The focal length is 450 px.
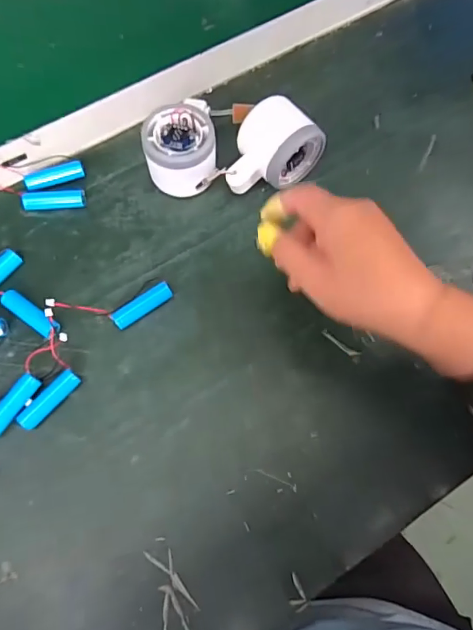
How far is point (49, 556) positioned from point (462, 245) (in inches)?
15.86

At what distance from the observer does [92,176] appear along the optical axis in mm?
408

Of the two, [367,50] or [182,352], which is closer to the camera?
[182,352]

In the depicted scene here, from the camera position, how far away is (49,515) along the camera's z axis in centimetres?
31.7

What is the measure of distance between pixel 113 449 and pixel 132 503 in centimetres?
4.1

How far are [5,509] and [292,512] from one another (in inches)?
7.97

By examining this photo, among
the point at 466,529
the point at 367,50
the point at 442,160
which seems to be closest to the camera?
the point at 442,160

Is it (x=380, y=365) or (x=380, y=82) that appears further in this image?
(x=380, y=82)

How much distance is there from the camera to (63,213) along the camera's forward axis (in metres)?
0.397

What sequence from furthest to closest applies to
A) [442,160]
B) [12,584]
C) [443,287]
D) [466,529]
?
[466,529] → [442,160] → [12,584] → [443,287]

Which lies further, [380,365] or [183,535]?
[380,365]

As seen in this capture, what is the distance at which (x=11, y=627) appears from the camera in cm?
29.5

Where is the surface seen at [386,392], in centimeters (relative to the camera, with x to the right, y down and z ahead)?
(11.7, 6.0, 35.2)

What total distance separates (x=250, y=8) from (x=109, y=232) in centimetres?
63.5

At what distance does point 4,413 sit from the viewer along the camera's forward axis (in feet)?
1.071

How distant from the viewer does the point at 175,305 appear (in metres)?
0.371

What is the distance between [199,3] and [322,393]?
752 millimetres

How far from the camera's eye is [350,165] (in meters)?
0.418

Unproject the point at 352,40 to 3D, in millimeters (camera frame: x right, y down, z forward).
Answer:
(118, -280, 464)

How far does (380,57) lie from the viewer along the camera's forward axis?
0.460 metres

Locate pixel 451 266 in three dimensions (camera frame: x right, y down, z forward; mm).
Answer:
(184, -41, 388)

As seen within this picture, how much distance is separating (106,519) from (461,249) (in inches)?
14.06

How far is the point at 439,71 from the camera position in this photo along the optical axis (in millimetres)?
456
